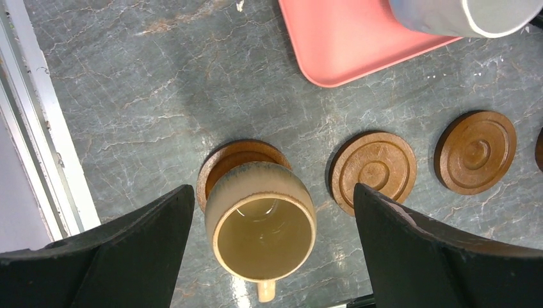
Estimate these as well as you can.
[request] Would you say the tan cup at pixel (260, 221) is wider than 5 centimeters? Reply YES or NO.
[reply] YES.
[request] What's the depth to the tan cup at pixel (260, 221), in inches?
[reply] 12.1 inches.
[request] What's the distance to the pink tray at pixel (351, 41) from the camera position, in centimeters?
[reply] 28.8 centimeters.
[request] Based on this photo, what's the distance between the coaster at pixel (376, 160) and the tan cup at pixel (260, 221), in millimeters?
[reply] 151 millimeters.
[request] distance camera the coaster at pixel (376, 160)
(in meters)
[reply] 0.326 meters.
